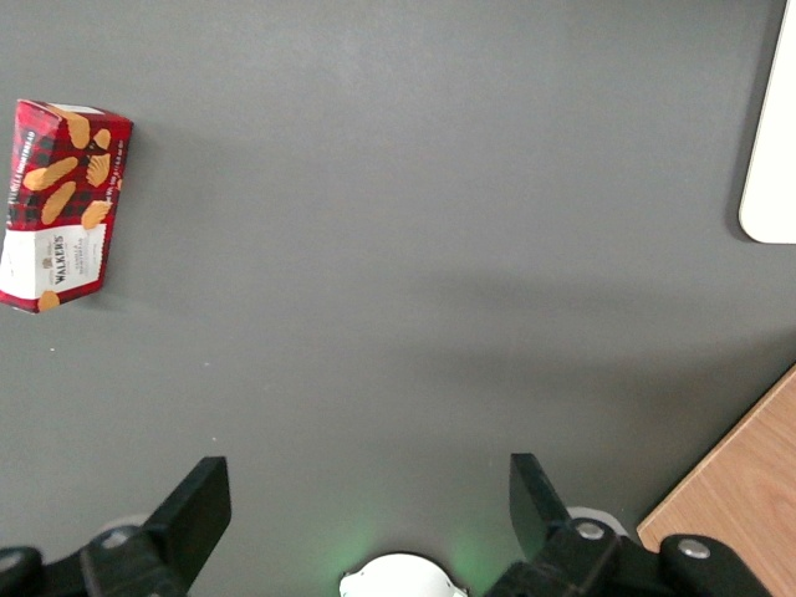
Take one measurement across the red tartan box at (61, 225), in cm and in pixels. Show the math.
Real span ~ 21.5 cm
Edge pixels: (53, 306), (75, 106)
Span in pixels = sqrt((75 - 53)**2 + (306 - 106)**2) = 201 px
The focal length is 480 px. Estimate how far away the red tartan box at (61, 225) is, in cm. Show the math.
Depth = focal length * real span / span in pixels = 480 * 21.5 / 201 = 51.3 cm
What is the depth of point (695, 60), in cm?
46.6
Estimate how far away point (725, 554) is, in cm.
9.3
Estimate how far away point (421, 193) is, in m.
0.53
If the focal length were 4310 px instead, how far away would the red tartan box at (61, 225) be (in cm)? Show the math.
Depth = focal length * real span / span in pixels = 4310 * 21.5 / 201 = 461.0 cm
